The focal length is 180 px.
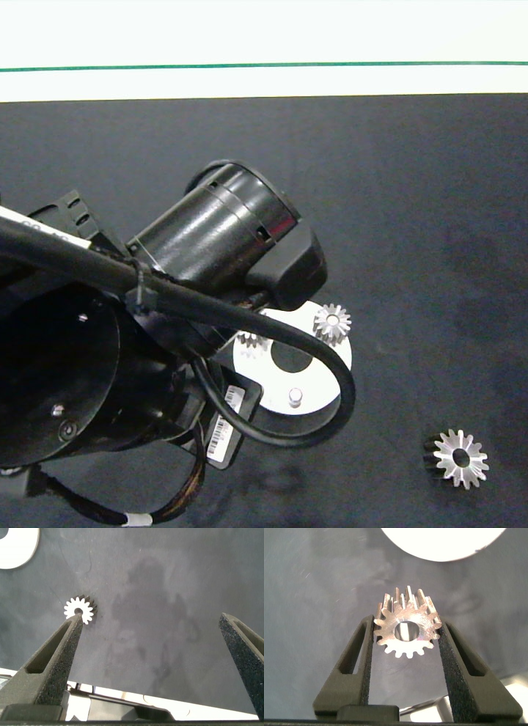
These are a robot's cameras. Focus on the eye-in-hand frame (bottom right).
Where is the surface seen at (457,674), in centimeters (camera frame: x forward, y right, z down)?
(8.4, 2.9, 2.2)

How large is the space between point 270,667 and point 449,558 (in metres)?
0.29

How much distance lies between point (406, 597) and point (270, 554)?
0.17m

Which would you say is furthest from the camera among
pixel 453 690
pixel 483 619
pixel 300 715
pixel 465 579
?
pixel 300 715

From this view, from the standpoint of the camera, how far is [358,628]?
10.4 cm

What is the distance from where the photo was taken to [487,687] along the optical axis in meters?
0.07

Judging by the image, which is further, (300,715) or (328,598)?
(300,715)

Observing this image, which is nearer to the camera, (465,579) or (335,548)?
(335,548)

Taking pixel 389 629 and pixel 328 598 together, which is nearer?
pixel 389 629

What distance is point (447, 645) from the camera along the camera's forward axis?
10.0 centimetres

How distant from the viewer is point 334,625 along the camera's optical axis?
234 millimetres

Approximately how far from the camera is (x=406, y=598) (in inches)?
4.31

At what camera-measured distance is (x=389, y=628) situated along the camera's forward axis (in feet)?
0.35

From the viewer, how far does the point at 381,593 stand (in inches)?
8.45

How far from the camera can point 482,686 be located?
7.3 centimetres

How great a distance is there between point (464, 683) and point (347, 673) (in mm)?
53

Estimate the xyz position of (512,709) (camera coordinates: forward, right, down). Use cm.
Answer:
(6.6, 4.2, 3.0)

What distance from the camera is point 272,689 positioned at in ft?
0.95

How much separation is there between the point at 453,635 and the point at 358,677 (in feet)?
0.19

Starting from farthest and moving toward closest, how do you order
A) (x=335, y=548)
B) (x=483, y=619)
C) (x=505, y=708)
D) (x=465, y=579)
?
(x=483, y=619)
(x=465, y=579)
(x=335, y=548)
(x=505, y=708)

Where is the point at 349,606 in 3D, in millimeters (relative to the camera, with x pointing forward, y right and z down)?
(221, -59, -26)

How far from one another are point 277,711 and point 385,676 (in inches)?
8.55

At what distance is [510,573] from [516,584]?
0.02 metres
